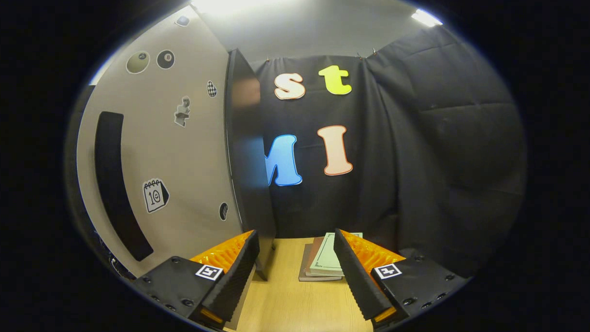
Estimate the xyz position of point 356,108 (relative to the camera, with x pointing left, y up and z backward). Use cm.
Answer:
(-33.9, 35.6, -74.8)

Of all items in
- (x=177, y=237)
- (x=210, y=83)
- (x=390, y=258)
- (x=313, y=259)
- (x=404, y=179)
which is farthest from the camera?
(x=404, y=179)

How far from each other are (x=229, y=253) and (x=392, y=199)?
853mm

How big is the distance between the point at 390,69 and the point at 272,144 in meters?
0.85

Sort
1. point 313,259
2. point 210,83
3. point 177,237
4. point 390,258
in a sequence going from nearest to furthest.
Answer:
point 390,258 → point 177,237 → point 210,83 → point 313,259

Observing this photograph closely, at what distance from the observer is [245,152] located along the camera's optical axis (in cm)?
44.2

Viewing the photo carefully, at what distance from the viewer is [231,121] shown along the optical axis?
352 millimetres

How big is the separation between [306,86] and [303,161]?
1.614ft

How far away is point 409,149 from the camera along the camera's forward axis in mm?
623

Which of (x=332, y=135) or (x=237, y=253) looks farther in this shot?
(x=332, y=135)

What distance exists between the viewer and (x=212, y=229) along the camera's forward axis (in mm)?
248

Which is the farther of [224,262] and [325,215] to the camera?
[325,215]

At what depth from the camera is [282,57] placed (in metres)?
0.80

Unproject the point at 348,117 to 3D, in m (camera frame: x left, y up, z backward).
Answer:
(-0.283, 0.293, -0.754)

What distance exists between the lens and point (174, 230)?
155 millimetres

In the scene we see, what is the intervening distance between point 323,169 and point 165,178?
2.241 feet

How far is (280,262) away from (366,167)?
2.154 feet

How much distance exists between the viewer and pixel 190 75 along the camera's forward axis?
195mm

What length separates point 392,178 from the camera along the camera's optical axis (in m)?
0.70

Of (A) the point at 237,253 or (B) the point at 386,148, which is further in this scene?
(B) the point at 386,148

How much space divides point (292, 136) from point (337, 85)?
0.45 metres

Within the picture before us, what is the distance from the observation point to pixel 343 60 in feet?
2.50

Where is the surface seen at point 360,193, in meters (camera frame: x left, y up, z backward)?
(-0.343, -0.159, -0.742)
